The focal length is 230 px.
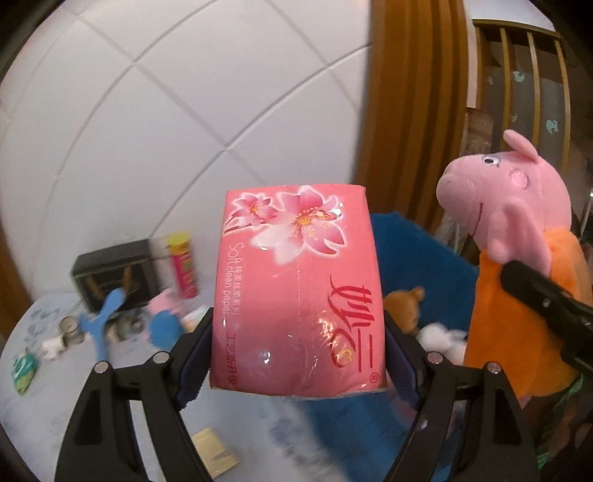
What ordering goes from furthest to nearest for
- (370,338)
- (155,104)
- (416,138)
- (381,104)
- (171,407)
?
1. (416,138)
2. (381,104)
3. (155,104)
4. (370,338)
5. (171,407)

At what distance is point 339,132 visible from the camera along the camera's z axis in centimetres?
68.8

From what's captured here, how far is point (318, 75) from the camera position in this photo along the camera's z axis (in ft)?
1.824

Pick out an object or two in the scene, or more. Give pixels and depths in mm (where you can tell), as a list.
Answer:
- black box [115,271]: 498 mm
- brown bear [404,308]: 513 mm
- pale table [56,408]
- wooden block [217,452]
- yellow-pink tube [182,267]: 606 mm
- green packet [24,371]

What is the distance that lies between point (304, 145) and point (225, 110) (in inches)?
10.76

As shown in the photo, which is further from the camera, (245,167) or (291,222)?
(245,167)

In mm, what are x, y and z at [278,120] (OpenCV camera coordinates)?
(-49, -391, 603)

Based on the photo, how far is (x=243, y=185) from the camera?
0.676 meters

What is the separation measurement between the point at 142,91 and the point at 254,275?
0.681 metres

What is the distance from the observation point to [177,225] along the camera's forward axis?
2.153 ft

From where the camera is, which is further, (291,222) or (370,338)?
(291,222)

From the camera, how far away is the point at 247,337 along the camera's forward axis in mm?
91

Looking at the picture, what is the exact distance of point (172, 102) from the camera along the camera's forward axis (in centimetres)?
46.5

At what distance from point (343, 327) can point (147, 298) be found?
0.711 meters

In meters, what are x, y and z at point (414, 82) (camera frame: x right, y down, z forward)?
(0.394, -0.556, 0.520)

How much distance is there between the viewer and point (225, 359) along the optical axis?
3.44 inches

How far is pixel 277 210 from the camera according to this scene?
0.384ft

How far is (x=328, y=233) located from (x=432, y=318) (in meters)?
0.546
